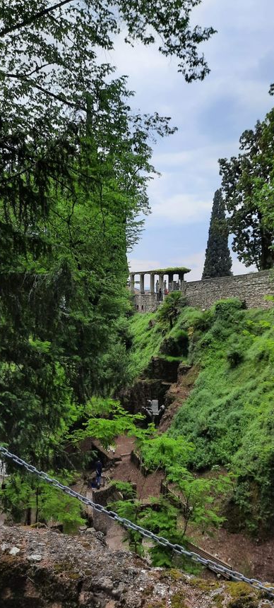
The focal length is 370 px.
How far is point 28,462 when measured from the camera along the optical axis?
5.61m

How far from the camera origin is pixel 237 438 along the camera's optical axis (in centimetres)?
1228

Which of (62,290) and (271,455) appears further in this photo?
(271,455)

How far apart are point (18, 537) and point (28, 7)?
20.6ft

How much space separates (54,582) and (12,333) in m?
3.49

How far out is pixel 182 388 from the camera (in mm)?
17691

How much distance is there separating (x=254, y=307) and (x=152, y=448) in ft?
38.5

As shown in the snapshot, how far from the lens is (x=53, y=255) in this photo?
599cm

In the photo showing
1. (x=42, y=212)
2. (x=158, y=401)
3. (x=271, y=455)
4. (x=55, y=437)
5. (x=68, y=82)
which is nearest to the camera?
(x=42, y=212)

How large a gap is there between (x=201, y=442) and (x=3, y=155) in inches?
470

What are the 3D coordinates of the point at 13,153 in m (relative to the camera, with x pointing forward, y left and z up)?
(4.68, 1.53, 1.86)

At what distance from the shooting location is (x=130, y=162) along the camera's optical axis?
8596 mm

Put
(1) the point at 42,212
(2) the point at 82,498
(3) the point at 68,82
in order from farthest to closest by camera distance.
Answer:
(3) the point at 68,82, (1) the point at 42,212, (2) the point at 82,498

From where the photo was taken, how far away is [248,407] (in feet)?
41.7

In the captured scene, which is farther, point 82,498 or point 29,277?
point 29,277

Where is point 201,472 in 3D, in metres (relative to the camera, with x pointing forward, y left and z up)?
(12.70, -2.22, -5.78)

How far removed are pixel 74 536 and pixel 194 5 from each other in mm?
7113

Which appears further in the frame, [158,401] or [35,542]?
[158,401]

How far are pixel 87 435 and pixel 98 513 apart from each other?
4.56 meters

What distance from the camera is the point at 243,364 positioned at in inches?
607

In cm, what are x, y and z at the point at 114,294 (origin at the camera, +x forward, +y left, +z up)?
(1298, 80, 33)

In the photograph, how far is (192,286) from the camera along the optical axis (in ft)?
76.0

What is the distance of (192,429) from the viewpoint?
47.6ft
